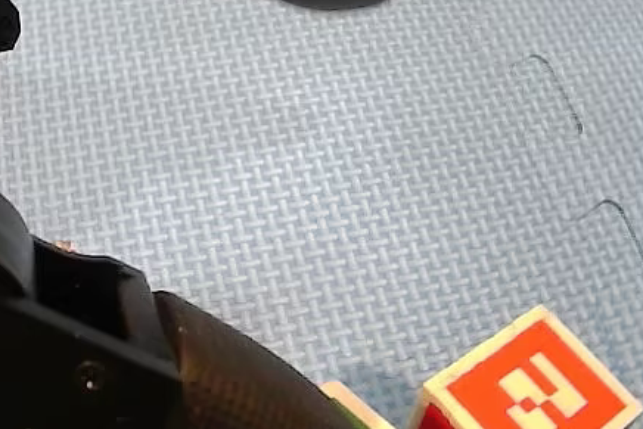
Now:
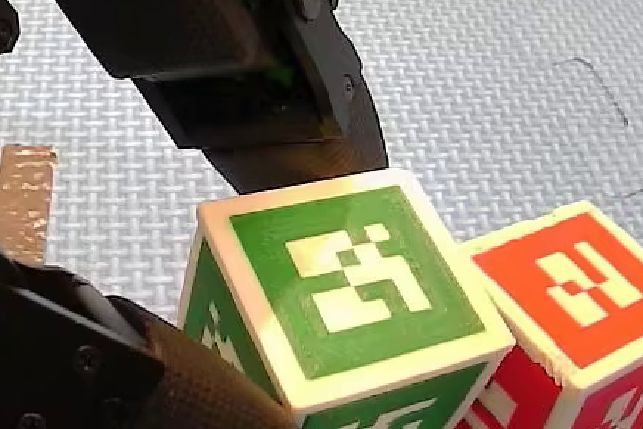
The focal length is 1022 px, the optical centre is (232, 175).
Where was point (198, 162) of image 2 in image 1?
[198, 236]
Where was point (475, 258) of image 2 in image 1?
[449, 388]
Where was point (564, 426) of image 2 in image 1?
out of view
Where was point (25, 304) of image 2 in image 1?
on the gripper
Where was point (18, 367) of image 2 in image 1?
on the gripper
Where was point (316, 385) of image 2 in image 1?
out of view
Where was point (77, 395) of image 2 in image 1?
on the gripper
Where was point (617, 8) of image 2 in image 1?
out of view
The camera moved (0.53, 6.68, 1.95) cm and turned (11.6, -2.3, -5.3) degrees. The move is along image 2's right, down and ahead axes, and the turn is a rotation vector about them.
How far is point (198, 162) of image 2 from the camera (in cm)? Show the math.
Same point in image 1: (198, 236)
Lens distortion: small
Corrected for the turn = (198, 236) rotated by (-11.6, 2.3, 5.3) degrees = (223, 447)
Disparity in y = 447 - 162 = 285 px
Pixels from centre = 447 - 175 = 272 px
Depth = (focal length · move down - pixels from centre · move ahead) / disparity = (1022 · 6.68 - 272 · 1.95) / 285 = (6826.96 - 530.4) / 285 = 6296.56 / 285 = 22.1 cm
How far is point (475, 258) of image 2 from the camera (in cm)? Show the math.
Same point in image 1: (449, 388)
Lens distortion: too large to triangulate
Depth ≈ 15.0 cm
